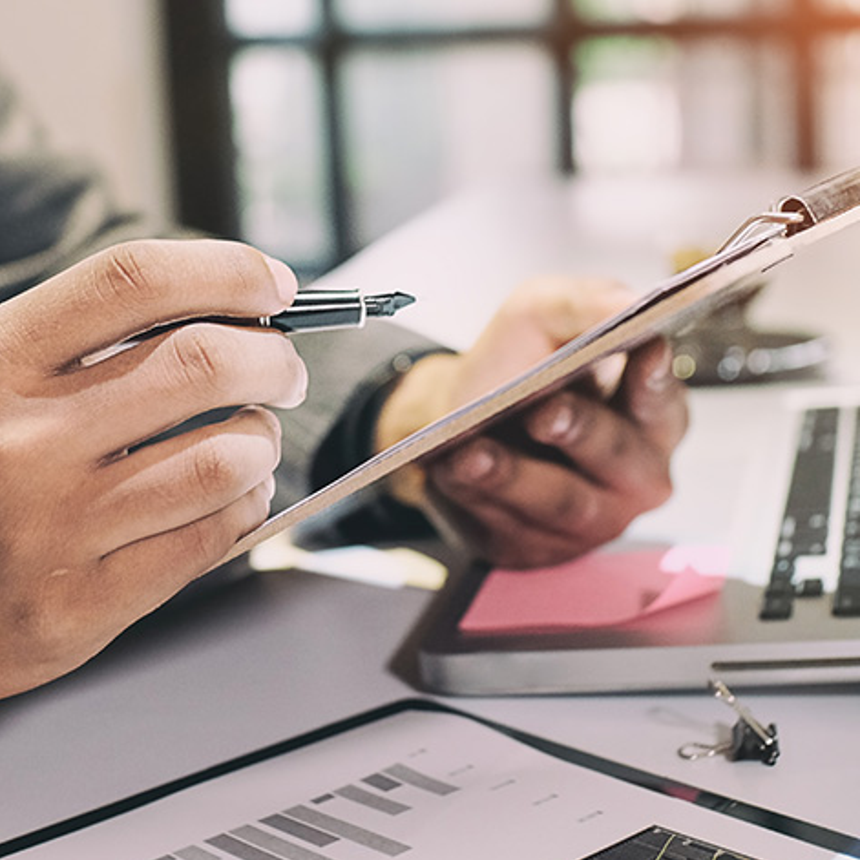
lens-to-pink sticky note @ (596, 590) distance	593 millimetres
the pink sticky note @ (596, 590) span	73 millimetres
